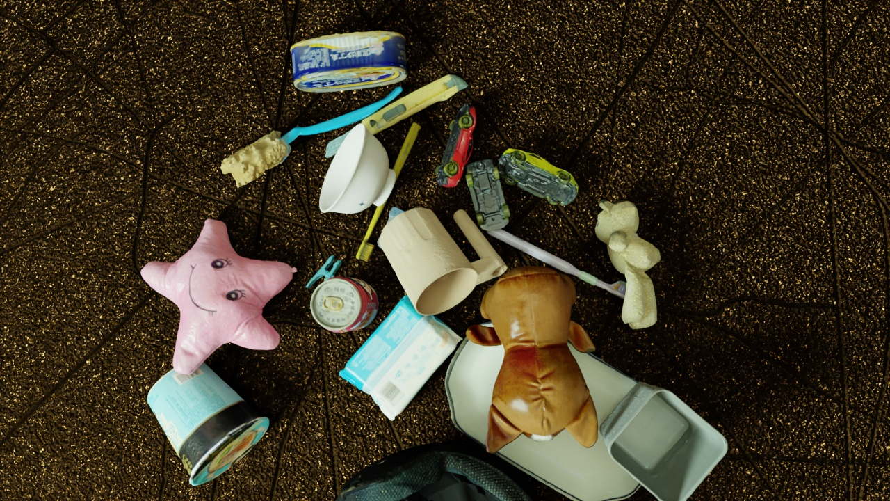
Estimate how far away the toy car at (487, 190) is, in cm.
79.8
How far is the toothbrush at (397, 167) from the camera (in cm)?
82.3
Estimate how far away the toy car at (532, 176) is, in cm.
79.3
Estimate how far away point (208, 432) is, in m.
0.730
